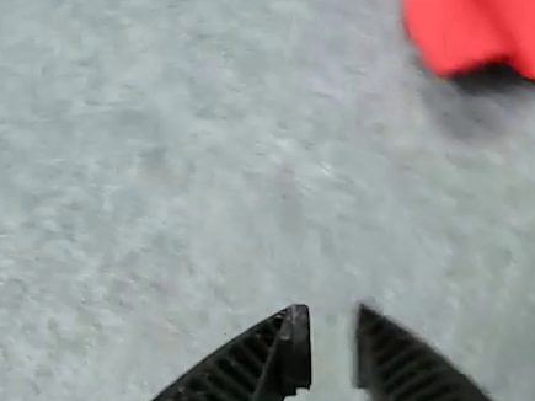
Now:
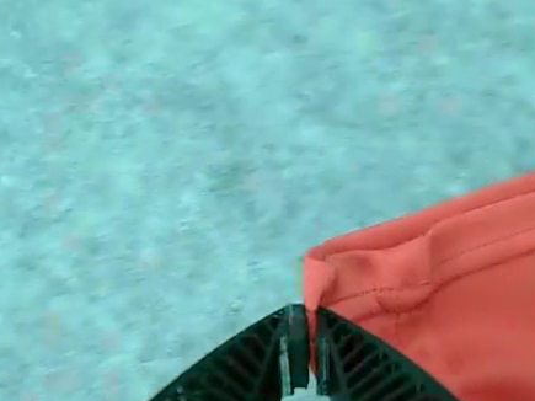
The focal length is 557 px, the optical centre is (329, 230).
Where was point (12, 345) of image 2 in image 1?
[36, 294]
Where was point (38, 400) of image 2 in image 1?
[50, 327]
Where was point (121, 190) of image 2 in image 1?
[107, 190]
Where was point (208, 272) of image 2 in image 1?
[158, 229]
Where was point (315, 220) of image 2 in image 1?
[221, 189]
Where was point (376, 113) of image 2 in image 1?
[252, 127]
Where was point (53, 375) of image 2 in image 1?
[61, 309]
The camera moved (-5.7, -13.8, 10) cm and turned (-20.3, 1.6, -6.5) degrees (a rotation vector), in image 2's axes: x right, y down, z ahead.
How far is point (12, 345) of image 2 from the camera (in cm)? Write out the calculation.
Match in image 1: (36, 294)
Lens distortion: small
Corrected for the turn = (36, 294) rotated by (20.3, -1.6, 6.5) degrees = (11, 57)
Disparity in y = 57 - 345 = -288 px
Pixels from centre = 57 - 230 = -173 px
Depth = (focal length * move down - pixels from centre * move ahead) / disparity = (557 * (-13.8) - (-173) * 10) / (-288) = (-7686.6 - (-1730)) / (-288) = -5956.6 / (-288) = 20.7 cm
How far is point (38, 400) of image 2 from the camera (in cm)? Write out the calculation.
Match in image 1: (50, 327)
Lens distortion: small
Corrected for the turn = (50, 327) rotated by (20.3, -1.6, 6.5) degrees = (29, 94)
Disparity in y = 94 - 400 = -306 px
Pixels from centre = 94 - 230 = -136 px
Depth = (focal length * move down - pixels from centre * move ahead) / disparity = (557 * (-13.8) - (-136) * 10) / (-306) = (-7686.6 - (-1360)) / (-306) = -6326.6 / (-306) = 20.7 cm
